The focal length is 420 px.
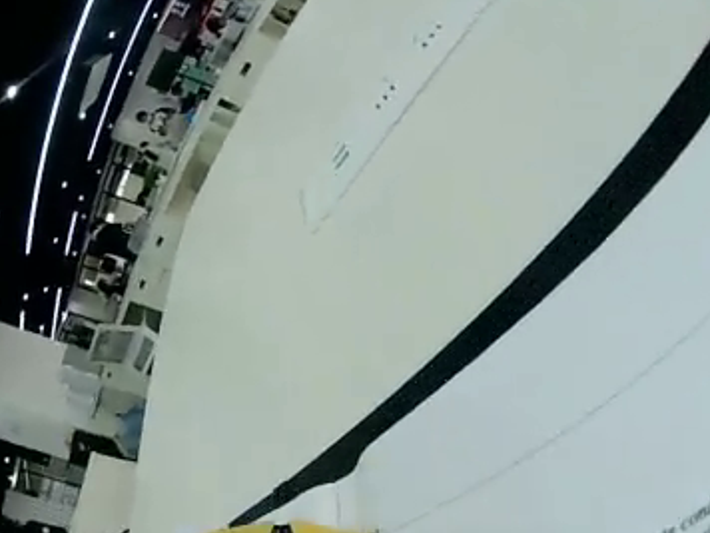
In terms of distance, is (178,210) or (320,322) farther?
(178,210)

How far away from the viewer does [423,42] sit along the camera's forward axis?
0.654 ft

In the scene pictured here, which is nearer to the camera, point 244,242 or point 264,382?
point 264,382

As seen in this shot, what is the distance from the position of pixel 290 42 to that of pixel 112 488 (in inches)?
67.75

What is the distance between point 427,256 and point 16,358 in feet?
15.41

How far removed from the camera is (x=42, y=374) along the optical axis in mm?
3263

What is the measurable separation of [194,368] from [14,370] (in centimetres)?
434.0

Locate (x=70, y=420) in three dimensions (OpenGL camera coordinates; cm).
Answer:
(-269.0, -140.4, -314.6)

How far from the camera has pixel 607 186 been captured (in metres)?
0.09

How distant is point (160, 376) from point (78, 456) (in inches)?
166.02

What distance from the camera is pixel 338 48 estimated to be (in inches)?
13.11

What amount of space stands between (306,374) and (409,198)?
0.281 ft

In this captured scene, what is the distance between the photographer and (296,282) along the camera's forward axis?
0.22 metres

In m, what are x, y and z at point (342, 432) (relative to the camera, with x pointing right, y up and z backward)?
(-0.003, -0.057, -0.138)

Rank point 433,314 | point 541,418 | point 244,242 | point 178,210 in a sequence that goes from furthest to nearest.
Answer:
point 178,210 > point 244,242 > point 433,314 > point 541,418

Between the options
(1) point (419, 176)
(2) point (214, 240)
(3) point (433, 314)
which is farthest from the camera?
(2) point (214, 240)

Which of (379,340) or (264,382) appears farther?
(264,382)

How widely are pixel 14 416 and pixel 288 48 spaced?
4375 mm

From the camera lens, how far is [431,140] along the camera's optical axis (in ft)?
0.53

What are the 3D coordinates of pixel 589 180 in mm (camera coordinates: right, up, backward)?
(59, 23, -93)

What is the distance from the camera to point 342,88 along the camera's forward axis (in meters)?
0.28

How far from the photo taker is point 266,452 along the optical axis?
0.18 metres

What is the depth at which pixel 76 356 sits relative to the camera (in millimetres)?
3047
